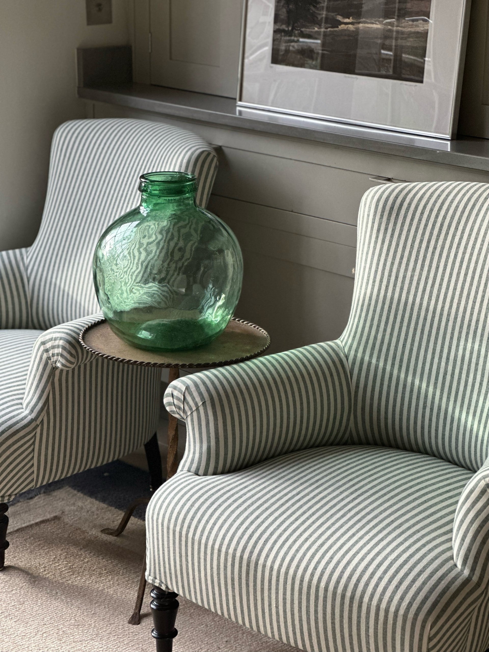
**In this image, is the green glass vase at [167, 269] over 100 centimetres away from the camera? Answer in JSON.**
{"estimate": true}

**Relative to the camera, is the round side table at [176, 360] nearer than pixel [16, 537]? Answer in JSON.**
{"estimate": true}

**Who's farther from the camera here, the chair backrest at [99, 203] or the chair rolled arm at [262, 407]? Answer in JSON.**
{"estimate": "chair backrest"}

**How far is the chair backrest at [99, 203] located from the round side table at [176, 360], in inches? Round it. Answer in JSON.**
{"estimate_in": 31}

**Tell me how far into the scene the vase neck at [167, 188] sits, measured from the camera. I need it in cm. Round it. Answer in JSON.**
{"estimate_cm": 242}

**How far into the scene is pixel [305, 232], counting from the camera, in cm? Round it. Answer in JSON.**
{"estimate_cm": 295}

